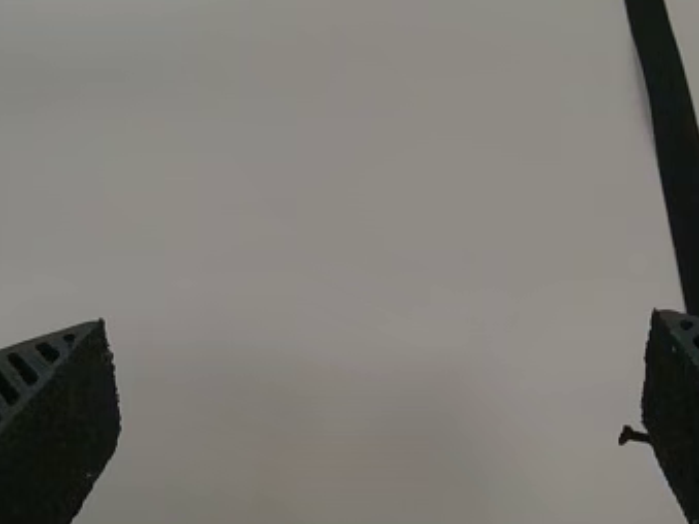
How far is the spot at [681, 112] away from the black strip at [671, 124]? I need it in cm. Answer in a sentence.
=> The spot at [681, 112] and the black strip at [671, 124] sit about 1.2 centimeters from each other.
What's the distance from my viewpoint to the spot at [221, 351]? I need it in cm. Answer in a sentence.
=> From where the picture was taken, the spot at [221, 351] is about 34.0 centimeters away.
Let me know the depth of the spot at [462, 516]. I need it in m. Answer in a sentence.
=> In camera coordinates, the spot at [462, 516] has a depth of 0.279 meters.
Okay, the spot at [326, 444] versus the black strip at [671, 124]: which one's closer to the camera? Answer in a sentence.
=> Of the spot at [326, 444] and the black strip at [671, 124], the lower depth value goes to the spot at [326, 444].
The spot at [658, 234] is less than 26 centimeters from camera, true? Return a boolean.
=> False
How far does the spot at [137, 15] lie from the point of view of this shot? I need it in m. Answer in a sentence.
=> The estimated depth of the spot at [137, 15] from the camera is 0.522 meters.
